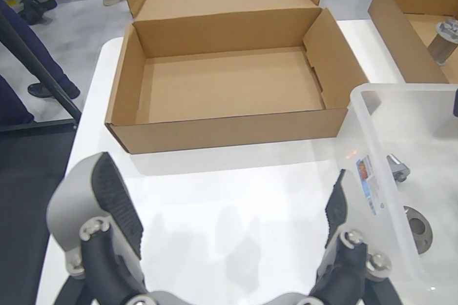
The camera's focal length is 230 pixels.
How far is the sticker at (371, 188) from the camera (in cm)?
22.6
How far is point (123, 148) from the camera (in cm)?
30.2
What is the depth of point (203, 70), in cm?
39.2
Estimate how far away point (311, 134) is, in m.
0.31
